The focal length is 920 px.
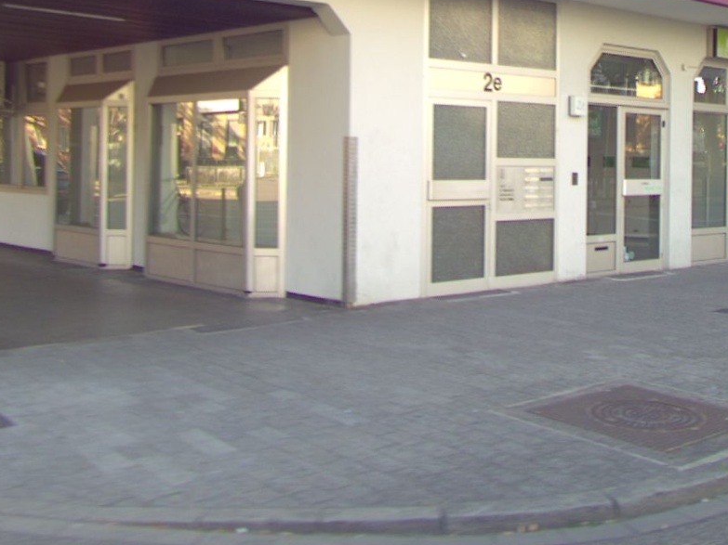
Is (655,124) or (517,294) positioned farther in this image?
(655,124)

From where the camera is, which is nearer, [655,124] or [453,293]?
[453,293]

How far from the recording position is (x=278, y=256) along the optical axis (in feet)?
33.0

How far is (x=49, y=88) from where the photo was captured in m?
13.9

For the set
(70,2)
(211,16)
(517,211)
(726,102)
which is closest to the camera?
(70,2)

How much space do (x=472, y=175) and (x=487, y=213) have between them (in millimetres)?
472

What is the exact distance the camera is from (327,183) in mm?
9512

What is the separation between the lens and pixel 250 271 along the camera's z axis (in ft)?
32.9

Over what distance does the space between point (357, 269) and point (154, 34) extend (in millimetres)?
4412

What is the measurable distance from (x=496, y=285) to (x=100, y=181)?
5.26m

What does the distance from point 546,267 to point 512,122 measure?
5.81 feet

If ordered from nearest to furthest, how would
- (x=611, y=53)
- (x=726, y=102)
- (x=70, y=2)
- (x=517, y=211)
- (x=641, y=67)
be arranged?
1. (x=70, y=2)
2. (x=517, y=211)
3. (x=611, y=53)
4. (x=726, y=102)
5. (x=641, y=67)

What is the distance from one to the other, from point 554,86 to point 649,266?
300cm

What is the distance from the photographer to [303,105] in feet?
31.8

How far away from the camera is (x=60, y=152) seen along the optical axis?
13250 mm

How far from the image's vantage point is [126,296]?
9.83 meters

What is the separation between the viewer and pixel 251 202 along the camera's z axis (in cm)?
997

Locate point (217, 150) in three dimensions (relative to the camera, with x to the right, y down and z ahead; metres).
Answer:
(-2.06, -1.65, 13.03)

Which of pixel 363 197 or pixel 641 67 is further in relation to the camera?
pixel 641 67

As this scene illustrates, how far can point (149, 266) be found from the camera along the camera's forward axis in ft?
37.9

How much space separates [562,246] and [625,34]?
9.38ft

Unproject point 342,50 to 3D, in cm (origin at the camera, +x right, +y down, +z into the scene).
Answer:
(-22, -215, 916)

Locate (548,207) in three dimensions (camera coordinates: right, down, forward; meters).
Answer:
(2.21, -0.75, 10.97)
